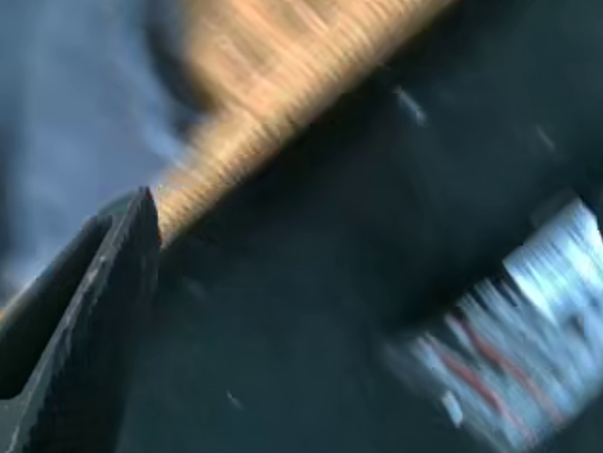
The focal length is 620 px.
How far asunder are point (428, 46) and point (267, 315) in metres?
0.127

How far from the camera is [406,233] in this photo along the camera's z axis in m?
0.251

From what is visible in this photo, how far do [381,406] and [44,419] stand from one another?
0.201m

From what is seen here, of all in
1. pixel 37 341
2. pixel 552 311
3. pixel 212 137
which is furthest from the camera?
pixel 552 311

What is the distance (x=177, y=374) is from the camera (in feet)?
0.857

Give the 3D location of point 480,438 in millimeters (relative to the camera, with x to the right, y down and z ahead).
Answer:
(76, 90, 258)

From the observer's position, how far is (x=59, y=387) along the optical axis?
0.267 ft

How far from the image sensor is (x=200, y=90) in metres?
0.244

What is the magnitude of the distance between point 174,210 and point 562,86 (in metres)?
0.160

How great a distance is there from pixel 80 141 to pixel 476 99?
15.0 centimetres

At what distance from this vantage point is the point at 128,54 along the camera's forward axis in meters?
0.197

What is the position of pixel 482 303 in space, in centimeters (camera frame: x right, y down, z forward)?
(6.9, 3.0, 23.3)

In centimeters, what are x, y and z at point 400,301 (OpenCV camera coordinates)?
(4.1, 3.1, 25.4)

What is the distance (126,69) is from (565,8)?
0.170m

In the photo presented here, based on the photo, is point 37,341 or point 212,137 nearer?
point 37,341

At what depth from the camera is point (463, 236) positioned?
250mm

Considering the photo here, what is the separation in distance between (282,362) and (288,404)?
0.018 meters

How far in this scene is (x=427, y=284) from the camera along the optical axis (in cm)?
25.3

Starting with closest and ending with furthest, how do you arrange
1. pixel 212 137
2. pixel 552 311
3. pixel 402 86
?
pixel 212 137 → pixel 552 311 → pixel 402 86

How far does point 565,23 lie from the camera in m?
0.239

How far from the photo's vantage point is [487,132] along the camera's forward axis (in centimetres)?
24.5

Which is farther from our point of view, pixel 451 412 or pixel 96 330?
pixel 451 412
